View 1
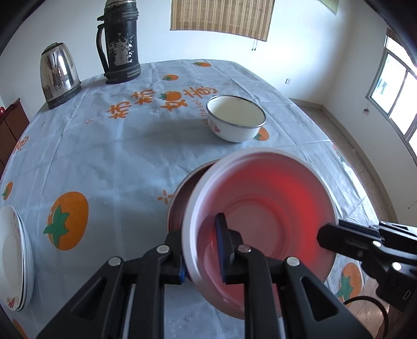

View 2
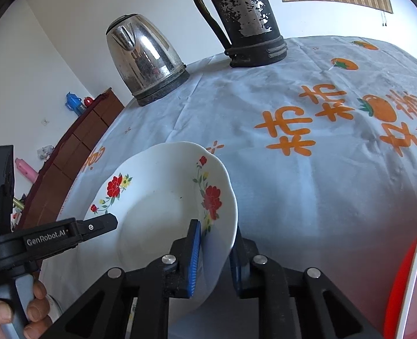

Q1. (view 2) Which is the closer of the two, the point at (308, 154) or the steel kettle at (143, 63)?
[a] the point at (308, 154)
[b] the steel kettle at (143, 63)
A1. [a]

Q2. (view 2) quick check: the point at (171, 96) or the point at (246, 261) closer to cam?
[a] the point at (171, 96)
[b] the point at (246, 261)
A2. [b]

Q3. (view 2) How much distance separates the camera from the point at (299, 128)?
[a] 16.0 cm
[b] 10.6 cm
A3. [a]

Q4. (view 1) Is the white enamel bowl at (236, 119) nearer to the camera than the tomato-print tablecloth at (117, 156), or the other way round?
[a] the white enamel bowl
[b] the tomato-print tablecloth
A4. [b]

